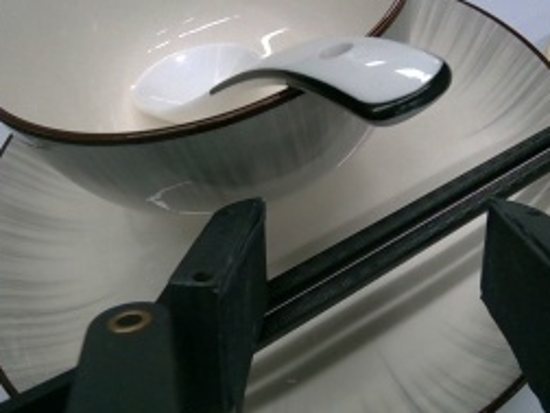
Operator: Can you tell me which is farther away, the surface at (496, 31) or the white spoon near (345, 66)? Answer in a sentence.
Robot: Between the surface at (496, 31) and the white spoon near (345, 66), the one lying at greater depth is the surface at (496, 31).
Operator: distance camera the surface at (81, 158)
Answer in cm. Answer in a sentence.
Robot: The surface at (81, 158) lies at roughly 10.2 cm from the camera.
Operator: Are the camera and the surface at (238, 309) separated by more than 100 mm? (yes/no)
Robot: no
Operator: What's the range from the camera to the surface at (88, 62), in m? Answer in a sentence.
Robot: The z-distance from the camera to the surface at (88, 62) is 0.153 m.
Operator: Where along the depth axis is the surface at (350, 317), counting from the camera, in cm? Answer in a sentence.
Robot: The estimated depth of the surface at (350, 317) from the camera is 13.3 cm.
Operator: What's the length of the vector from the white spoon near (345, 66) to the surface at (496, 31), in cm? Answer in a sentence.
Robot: The distance from the white spoon near (345, 66) to the surface at (496, 31) is 10.8 cm.
